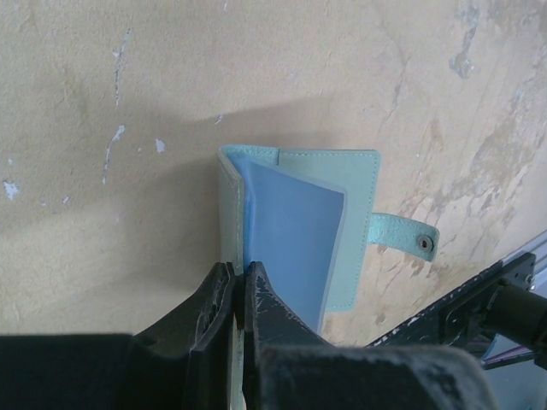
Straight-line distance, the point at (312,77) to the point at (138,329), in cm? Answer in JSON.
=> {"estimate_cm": 18.9}
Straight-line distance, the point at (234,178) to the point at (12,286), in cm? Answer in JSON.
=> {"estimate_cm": 12.4}
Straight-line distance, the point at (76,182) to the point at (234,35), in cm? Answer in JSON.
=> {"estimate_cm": 11.3}
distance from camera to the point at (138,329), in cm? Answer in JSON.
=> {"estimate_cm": 21.4}
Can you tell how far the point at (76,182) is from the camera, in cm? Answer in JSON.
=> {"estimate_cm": 17.5}
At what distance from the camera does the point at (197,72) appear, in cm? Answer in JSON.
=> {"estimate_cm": 19.4}
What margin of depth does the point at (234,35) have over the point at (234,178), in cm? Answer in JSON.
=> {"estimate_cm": 5.6}
